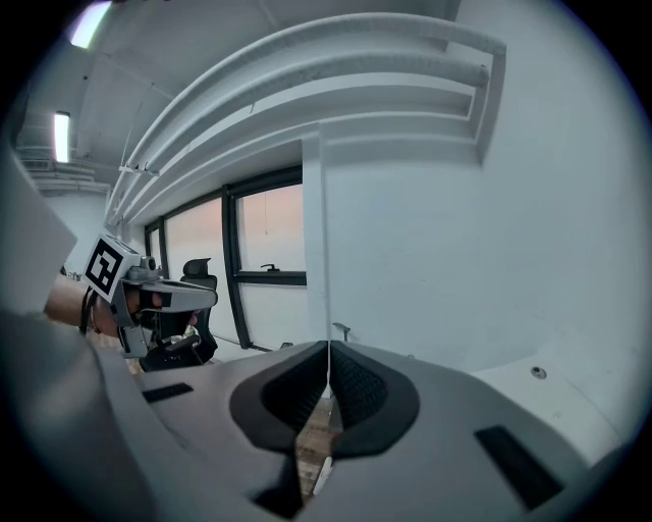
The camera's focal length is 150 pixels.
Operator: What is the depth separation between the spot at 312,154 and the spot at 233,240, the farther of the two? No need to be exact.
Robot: 557mm
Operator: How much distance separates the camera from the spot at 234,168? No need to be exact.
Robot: 967mm
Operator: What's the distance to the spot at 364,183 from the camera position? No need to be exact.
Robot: 761mm
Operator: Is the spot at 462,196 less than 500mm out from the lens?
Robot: no
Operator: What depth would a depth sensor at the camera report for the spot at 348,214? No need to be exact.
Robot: 806mm
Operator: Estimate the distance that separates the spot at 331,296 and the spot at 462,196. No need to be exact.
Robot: 932mm
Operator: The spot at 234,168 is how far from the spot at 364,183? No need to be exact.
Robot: 989mm
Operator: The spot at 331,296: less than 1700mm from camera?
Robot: yes
